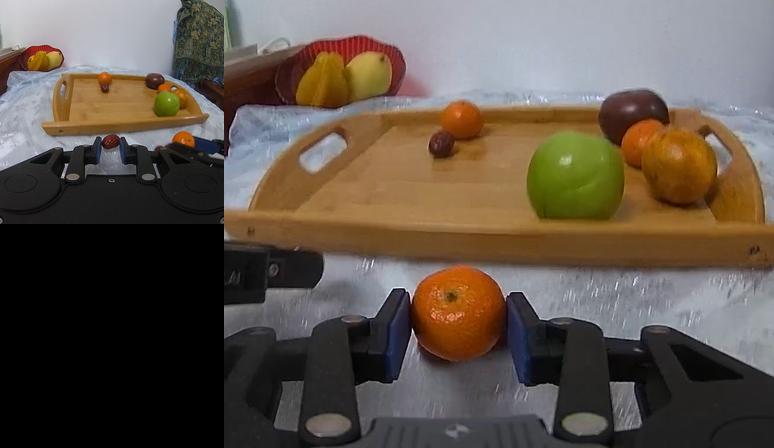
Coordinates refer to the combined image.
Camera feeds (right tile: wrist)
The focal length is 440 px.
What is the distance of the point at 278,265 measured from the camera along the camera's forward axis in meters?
0.163

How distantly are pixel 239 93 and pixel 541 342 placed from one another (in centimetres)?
66.0

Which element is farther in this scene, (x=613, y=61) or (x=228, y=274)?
(x=613, y=61)

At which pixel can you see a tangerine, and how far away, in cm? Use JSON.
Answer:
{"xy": [458, 311], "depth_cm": 13.2}

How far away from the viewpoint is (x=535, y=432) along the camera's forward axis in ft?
0.193

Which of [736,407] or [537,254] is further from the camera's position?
[537,254]

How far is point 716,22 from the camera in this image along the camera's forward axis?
25.70 inches

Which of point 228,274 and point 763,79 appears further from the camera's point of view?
point 763,79

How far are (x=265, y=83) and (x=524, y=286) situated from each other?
612 mm

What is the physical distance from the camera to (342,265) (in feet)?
0.860

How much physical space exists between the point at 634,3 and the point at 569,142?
57.2 centimetres

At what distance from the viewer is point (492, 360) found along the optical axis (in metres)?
0.196

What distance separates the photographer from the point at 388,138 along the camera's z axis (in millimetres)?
447

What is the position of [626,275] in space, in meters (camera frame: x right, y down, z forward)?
(0.071, 0.029, 0.237)

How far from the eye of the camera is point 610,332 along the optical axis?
205 mm

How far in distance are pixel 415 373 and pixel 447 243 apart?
83 mm

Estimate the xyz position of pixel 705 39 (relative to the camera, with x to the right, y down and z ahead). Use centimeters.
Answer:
(37.6, -31.9, 67.0)

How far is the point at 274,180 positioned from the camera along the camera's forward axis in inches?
12.16
